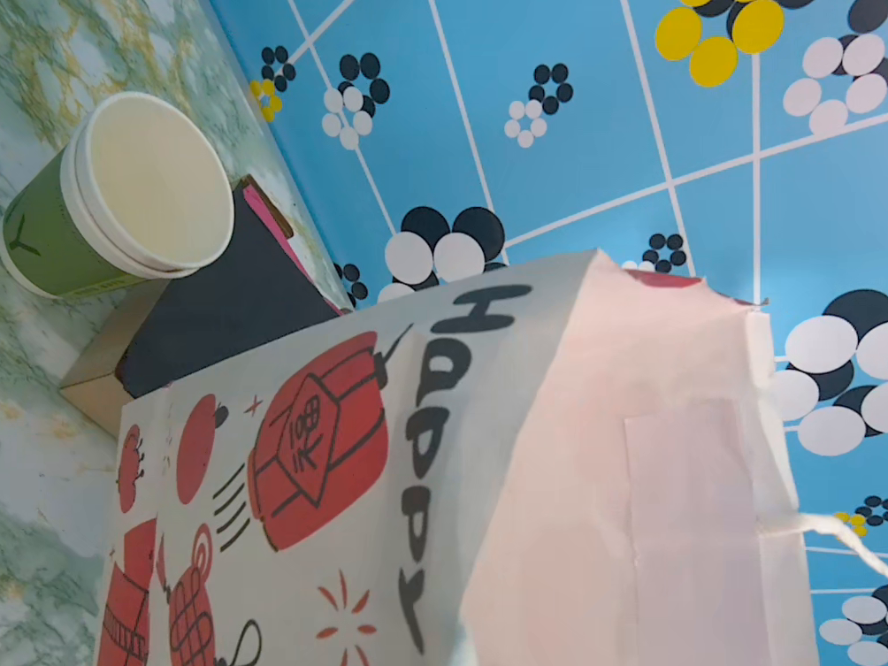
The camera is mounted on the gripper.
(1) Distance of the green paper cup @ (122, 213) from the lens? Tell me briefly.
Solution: Approximately 32.0 cm.
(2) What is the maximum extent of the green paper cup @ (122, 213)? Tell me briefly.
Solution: I make the green paper cup @ (122, 213) about 12.9 cm.
